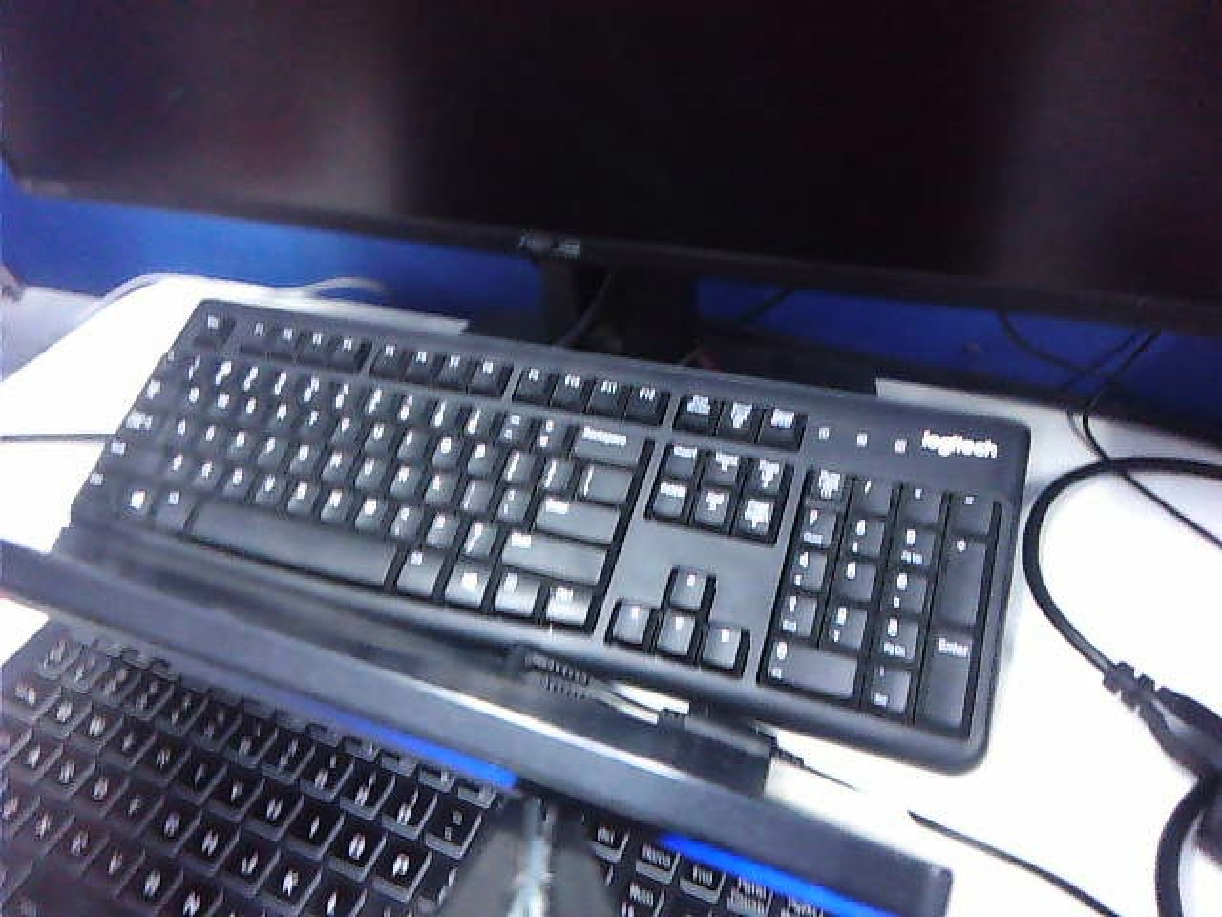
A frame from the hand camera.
The estimated length of the separate keyboard is 17.3 in.
The monitor and the separate keyboard differ in depth, and the closer of them is the monitor.
